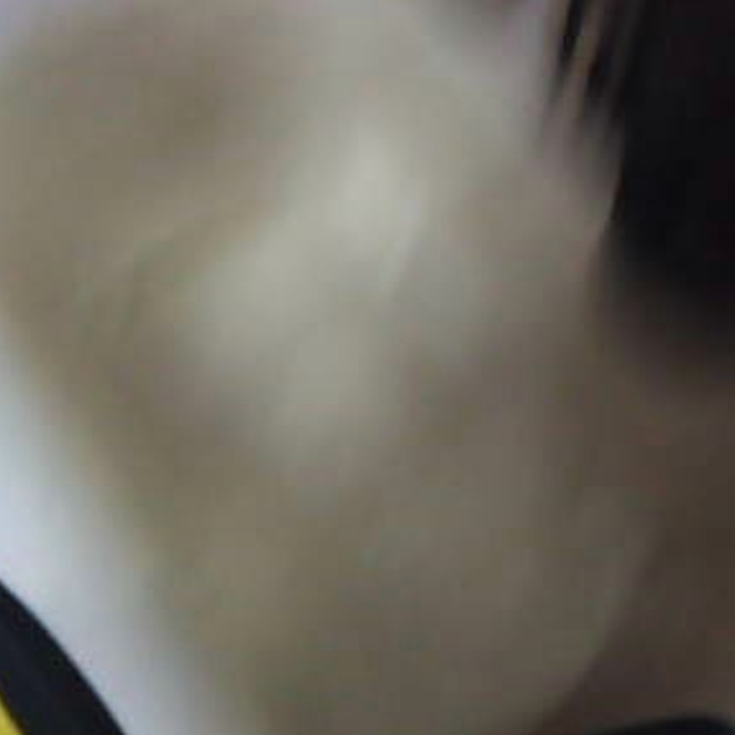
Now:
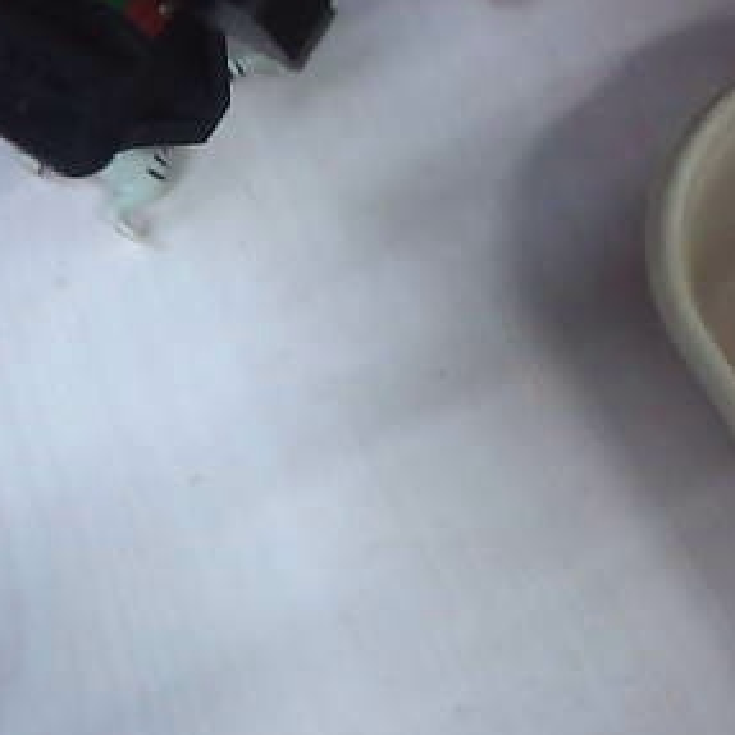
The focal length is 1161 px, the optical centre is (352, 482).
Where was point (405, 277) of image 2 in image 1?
out of view
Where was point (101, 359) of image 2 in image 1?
out of view
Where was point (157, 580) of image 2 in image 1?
out of view
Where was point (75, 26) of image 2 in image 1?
moved
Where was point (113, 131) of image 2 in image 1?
moved
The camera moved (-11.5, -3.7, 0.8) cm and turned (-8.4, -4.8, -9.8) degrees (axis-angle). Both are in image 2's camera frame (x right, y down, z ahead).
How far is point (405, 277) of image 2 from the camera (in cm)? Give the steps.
Match in image 1: out of view, so can't triangulate
Depth by eye ≈ 25.5 cm
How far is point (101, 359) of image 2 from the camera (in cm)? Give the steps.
Match in image 1: out of view, so can't triangulate
Depth by eye ≈ 25.5 cm
